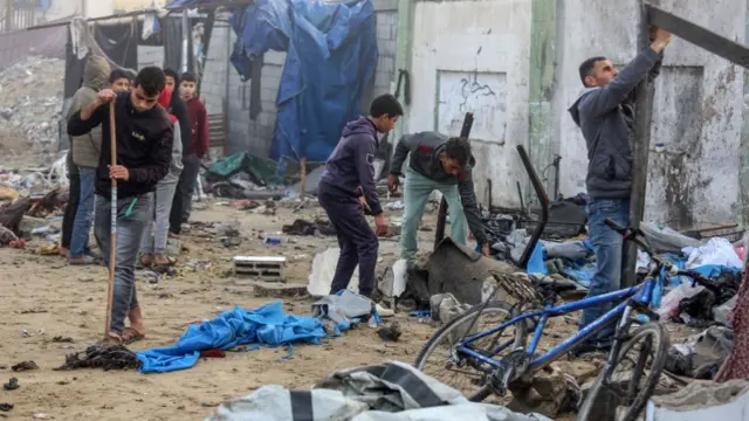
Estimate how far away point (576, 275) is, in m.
11.58
